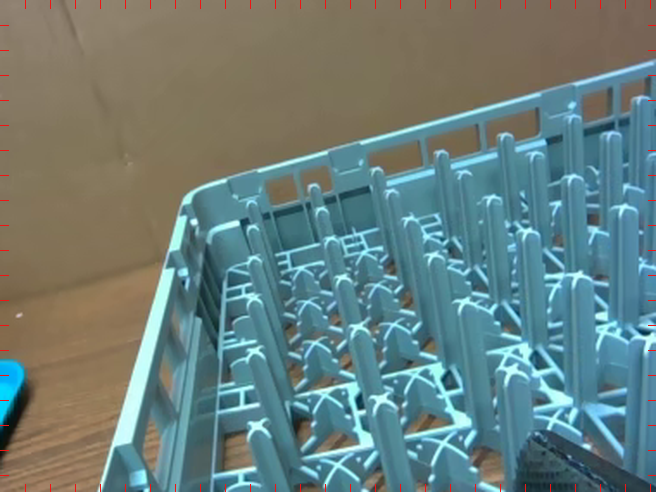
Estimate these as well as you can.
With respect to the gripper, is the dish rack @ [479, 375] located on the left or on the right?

Right

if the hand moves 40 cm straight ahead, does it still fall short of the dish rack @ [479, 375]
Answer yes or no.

No

